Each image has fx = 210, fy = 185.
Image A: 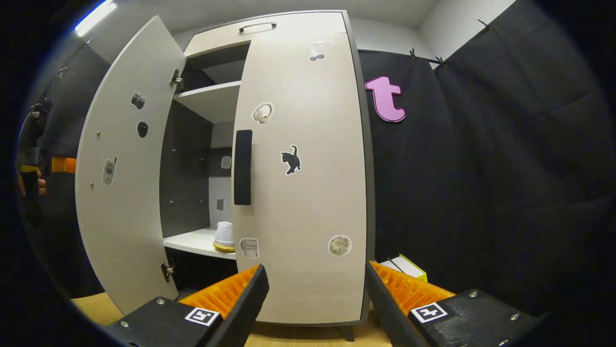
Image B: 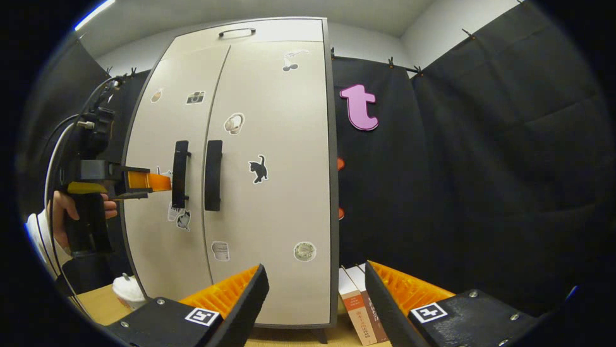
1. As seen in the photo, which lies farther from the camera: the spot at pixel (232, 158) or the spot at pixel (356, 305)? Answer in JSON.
{"estimate": "spot at pixel (356, 305)"}
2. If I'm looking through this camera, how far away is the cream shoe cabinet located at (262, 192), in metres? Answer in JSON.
{"estimate_m": 0.384}
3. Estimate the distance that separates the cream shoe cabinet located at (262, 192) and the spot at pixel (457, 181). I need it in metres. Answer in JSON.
{"estimate_m": 0.792}
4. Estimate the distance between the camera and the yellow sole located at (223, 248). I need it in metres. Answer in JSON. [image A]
{"estimate_m": 0.421}
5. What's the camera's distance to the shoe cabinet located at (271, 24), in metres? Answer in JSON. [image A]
{"estimate_m": 0.428}
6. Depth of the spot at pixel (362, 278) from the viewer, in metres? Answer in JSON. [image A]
{"estimate_m": 0.355}
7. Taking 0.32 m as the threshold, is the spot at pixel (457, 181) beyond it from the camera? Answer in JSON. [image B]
{"estimate": true}
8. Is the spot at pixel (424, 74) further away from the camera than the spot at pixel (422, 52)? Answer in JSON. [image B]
{"estimate": false}
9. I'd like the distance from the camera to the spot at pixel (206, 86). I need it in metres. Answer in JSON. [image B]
{"estimate_m": 0.408}
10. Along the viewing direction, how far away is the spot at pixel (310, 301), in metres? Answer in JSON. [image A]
{"estimate_m": 0.354}
